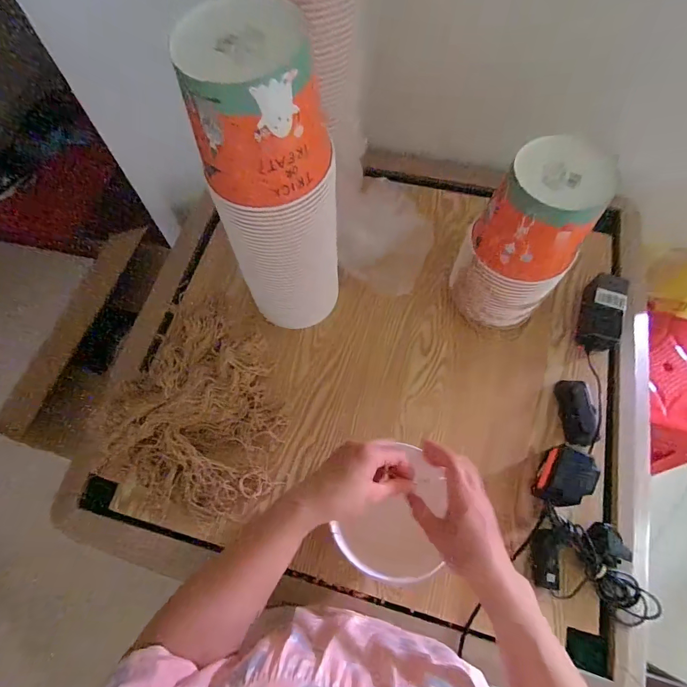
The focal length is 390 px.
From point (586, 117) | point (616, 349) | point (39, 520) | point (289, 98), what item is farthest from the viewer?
point (586, 117)

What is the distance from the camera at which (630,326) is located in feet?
2.415

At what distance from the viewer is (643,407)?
0.666 meters

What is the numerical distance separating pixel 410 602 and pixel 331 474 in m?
0.325

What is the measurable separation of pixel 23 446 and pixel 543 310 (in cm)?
87.7

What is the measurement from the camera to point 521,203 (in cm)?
52.5

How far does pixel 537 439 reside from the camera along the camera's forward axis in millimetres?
641

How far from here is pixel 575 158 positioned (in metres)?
0.532

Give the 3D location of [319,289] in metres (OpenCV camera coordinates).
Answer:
(-0.043, -0.093, 0.698)

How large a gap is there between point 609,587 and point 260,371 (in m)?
0.601

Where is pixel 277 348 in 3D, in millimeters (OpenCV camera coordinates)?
(-119, 11, 696)

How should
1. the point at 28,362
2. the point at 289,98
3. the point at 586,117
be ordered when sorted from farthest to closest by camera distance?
1. the point at 586,117
2. the point at 28,362
3. the point at 289,98

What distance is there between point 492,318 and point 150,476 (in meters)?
0.630

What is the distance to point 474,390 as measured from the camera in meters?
0.683

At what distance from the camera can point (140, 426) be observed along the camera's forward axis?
1.982 ft

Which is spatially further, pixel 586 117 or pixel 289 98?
pixel 586 117

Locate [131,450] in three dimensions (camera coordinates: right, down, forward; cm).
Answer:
(-34.5, 17.5, 60.7)

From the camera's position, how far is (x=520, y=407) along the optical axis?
667 mm

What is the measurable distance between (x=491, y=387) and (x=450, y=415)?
3.50 inches

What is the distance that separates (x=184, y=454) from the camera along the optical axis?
593 mm

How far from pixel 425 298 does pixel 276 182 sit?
0.386m

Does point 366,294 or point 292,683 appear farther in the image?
point 366,294

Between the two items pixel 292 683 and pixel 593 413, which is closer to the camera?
pixel 292 683
